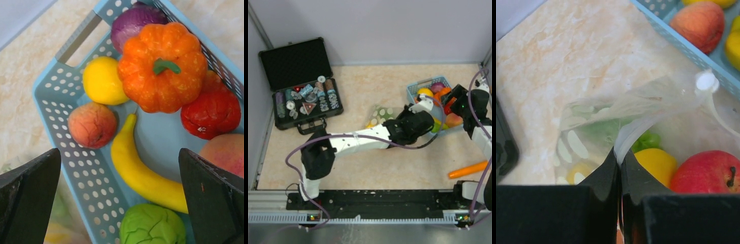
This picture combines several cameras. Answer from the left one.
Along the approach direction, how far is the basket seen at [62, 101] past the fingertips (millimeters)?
The basket seen at [62, 101] is 172 mm ahead.
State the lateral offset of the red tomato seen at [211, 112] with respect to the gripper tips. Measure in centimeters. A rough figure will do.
Maybe 8 cm to the right.
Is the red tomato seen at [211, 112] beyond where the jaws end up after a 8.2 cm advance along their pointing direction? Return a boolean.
False
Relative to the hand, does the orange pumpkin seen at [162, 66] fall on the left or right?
Right, that's it.
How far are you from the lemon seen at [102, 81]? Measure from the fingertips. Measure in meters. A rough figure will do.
About 0.15 m from the lemon seen at [102, 81].
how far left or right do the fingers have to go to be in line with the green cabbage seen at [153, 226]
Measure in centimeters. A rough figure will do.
3 cm to the right to line up with the green cabbage seen at [153, 226].
